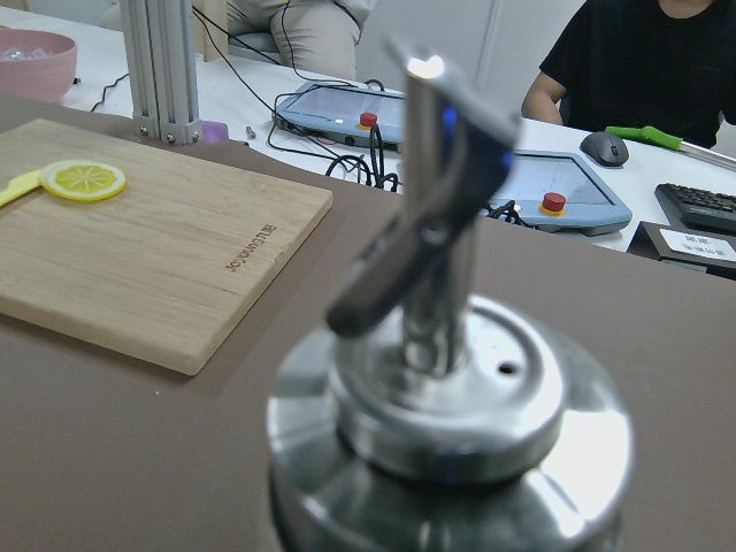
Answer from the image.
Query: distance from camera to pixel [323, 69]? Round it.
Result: about 130 cm
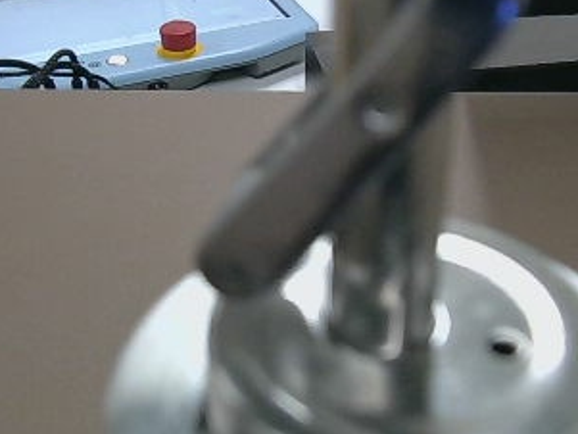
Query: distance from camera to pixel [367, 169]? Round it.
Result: about 13 cm
